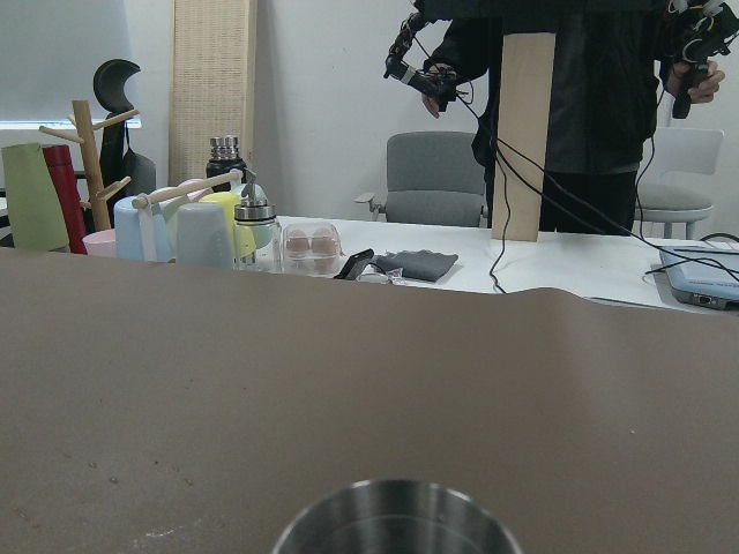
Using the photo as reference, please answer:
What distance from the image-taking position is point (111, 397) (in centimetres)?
36.8

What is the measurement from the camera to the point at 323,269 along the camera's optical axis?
909mm

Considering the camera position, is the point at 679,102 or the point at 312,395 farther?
the point at 679,102

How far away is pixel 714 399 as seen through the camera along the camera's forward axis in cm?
35.5

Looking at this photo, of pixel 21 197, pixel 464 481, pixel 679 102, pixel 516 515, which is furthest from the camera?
pixel 679 102

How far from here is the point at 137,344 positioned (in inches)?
17.50

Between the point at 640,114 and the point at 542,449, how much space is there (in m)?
1.189

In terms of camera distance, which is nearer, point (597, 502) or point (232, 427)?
point (597, 502)

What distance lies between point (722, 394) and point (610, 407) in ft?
0.272

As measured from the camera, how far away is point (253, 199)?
661mm

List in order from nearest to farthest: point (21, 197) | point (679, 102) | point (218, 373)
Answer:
point (218, 373) < point (21, 197) < point (679, 102)

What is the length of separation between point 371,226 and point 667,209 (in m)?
0.959

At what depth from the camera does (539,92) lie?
1013 mm

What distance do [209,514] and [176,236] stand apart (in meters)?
0.547

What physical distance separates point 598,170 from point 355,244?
2.062ft

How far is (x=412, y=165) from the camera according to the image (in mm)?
2253

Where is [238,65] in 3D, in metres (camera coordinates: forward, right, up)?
(2.296, -0.563, 0.920)

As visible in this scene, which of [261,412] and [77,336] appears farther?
[77,336]

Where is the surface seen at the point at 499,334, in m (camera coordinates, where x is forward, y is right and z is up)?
(0.454, 0.109, -0.046)

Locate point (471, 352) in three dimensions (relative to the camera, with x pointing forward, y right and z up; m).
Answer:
(0.424, 0.080, -0.057)

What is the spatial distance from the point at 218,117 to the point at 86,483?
2.293 meters

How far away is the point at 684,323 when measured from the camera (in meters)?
0.466

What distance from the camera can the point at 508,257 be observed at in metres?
0.998
